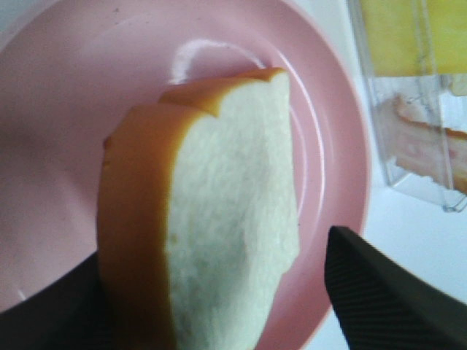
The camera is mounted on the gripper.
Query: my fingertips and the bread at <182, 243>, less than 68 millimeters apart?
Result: yes
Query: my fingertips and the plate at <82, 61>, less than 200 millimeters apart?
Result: yes
